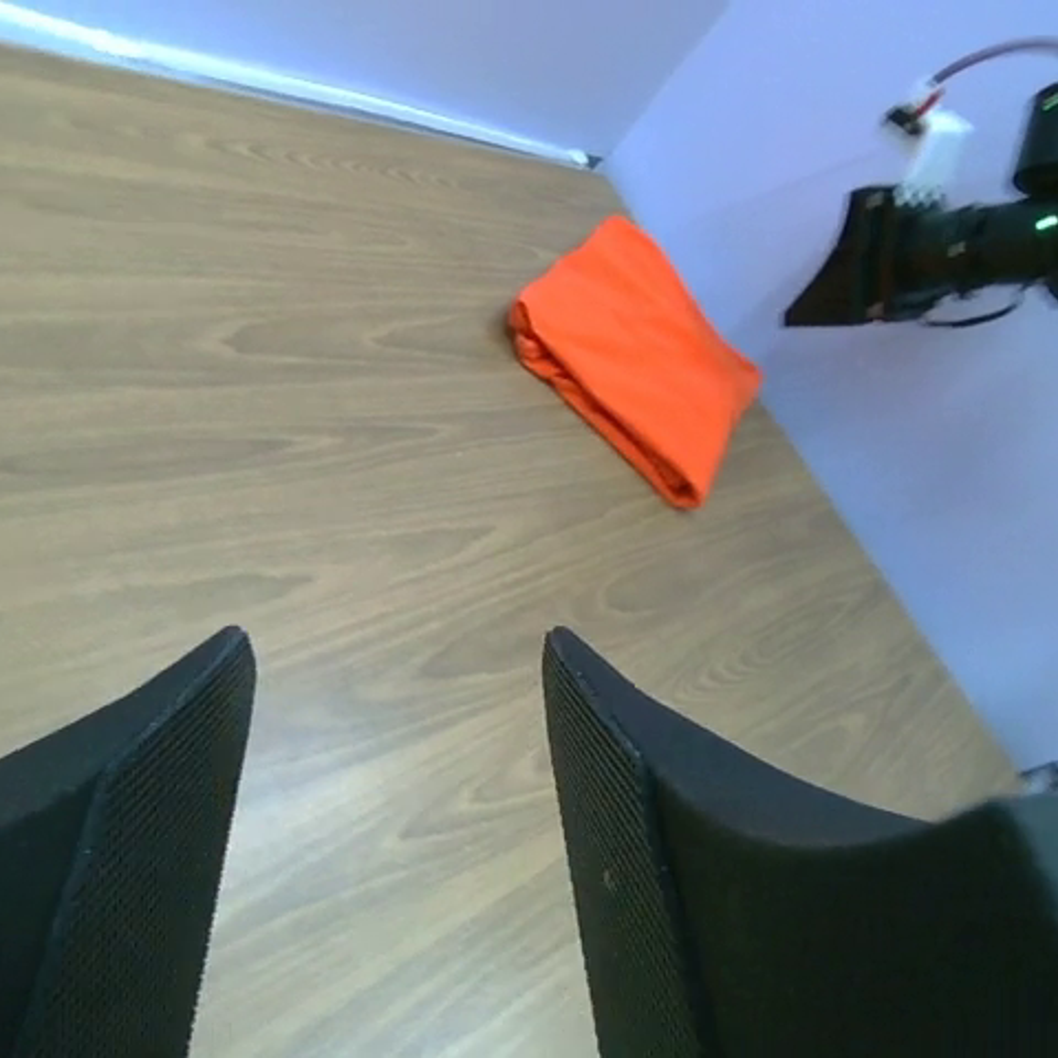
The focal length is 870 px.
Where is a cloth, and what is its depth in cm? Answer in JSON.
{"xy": [611, 329], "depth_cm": 67.7}
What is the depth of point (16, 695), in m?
0.325
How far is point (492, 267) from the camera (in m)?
0.687
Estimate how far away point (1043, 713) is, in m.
0.703
